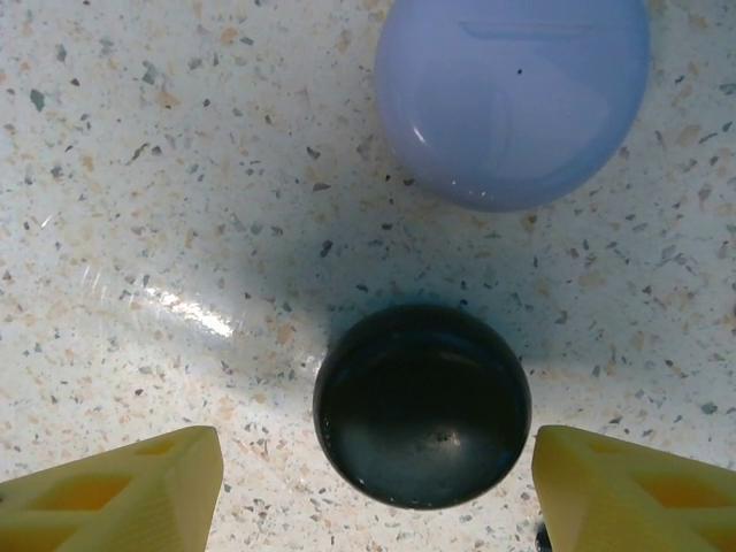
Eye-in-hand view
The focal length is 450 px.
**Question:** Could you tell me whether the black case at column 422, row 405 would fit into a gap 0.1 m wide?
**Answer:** yes

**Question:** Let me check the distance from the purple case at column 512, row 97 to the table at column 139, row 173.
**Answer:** 0.083 m

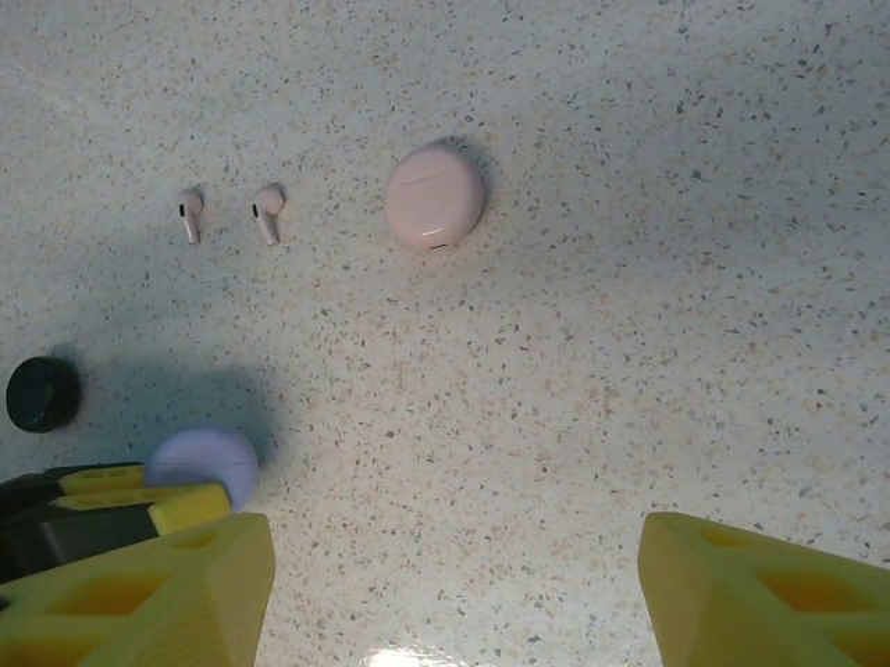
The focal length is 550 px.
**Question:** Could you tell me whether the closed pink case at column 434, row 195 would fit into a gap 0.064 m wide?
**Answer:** yes

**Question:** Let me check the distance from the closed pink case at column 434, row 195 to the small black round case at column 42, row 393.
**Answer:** 0.281 m

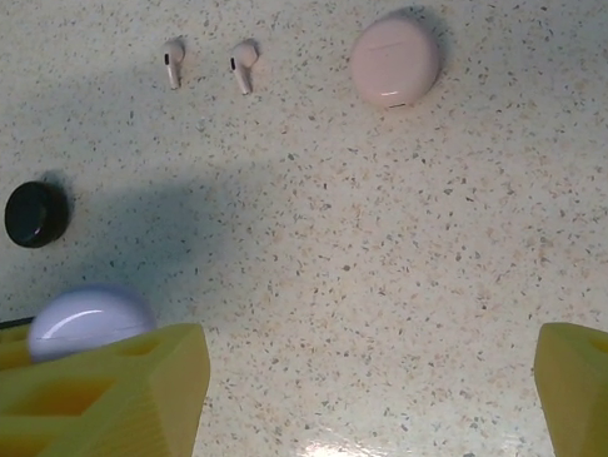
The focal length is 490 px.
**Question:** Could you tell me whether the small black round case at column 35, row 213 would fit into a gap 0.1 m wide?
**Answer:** yes

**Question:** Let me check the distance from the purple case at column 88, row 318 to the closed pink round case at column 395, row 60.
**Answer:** 0.186 m

